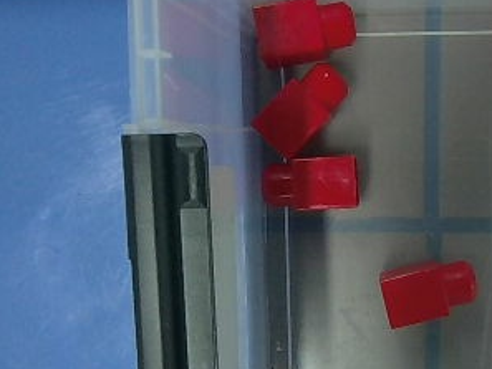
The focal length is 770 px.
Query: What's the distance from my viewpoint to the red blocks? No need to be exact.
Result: 0.45 m.
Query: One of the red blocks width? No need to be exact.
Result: 0.03 m.
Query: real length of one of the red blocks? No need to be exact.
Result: 0.06 m.
